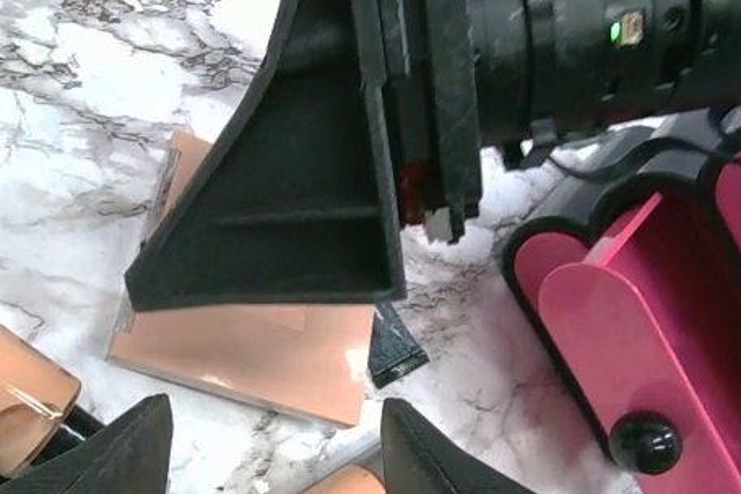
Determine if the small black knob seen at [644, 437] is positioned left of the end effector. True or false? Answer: False
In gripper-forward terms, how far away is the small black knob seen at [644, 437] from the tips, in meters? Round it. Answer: 0.06 m
